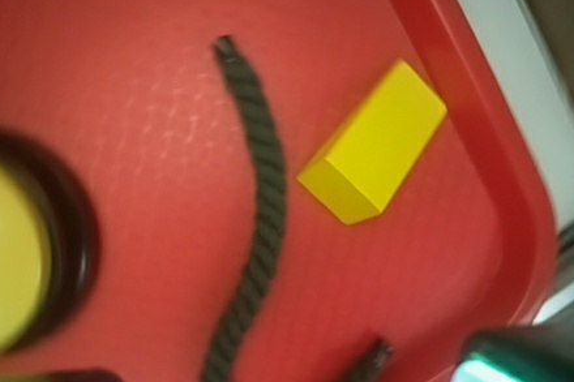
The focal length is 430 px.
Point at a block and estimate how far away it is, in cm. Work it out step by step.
Location: (356, 174)
Endpoints: (327, 207), (431, 88)
Size in the image = √((431 − 327)² + (207 − 88)²) = 158 px
Actual size ≈ 7.0 cm
Distance from the camera = focal length × actual size / size in the image = 430 × 7.0 / 158 = 19.1 cm
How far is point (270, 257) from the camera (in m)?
0.19
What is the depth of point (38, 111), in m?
0.17
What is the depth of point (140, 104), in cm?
18.0
